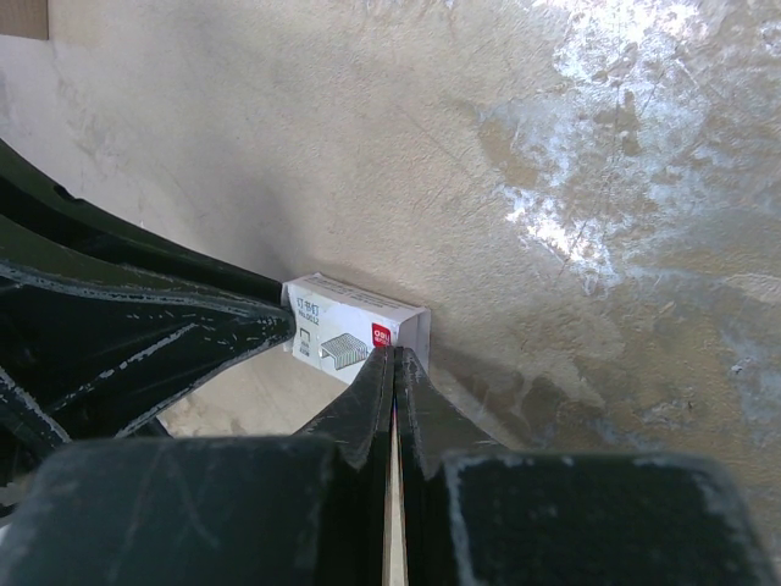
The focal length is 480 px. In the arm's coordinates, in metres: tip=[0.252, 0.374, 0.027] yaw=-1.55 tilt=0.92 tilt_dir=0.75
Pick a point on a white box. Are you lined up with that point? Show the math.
White box: at (343, 320)
Where the gripper would land if lowered straight down: (425, 345)
Offset right in the picture ≈ -0.021 m
Offset up in the picture ≈ 0.008 m
Picture right, in the arm's axes = (cos(yaw), sin(yaw)) = (cos(-1.55), sin(-1.55)) = (0.021, -1.000)
Picture up, in the arm's axes = (-sin(yaw), cos(yaw)) = (1.000, 0.021)
Move = offset right × picture right + offset up × picture up = -0.021 × (0.021, -1.000) + 0.008 × (1.000, 0.021) = (0.008, 0.021) m
New position = tip + move = (0.252, 0.374) + (0.008, 0.021) = (0.260, 0.395) m
Length of the move = √(0.008² + 0.021²) = 0.022 m
Lined up (within 0.02 m)? 0.022 ≥ 0.02, so no
